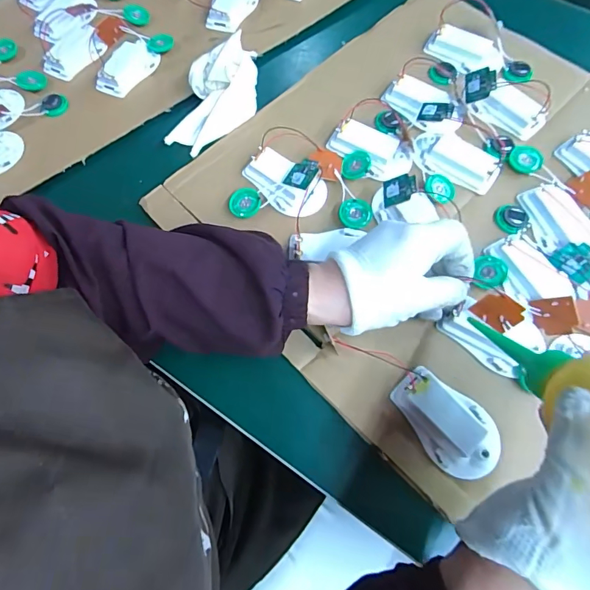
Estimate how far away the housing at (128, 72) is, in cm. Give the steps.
Opposite edges: (97, 90), (145, 42)
Actual size ~ 7.4 cm
Size in pixels = sqrt((145 - 97)**2 + (90 - 42)**2) = 68 px
Focal length ~ 420 px
Distance = focal length * actual size / size in pixels = 420 * 7.4 / 68 = 45.7 cm
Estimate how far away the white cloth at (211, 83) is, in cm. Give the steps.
Opposite edges: (163, 139), (257, 73)
Actual size ~ 11.4 cm
Size in pixels = sqrt((257 - 163)**2 + (139 - 73)**2) = 115 px
Distance = focal length * actual size / size in pixels = 420 * 11.4 / 115 = 41.6 cm
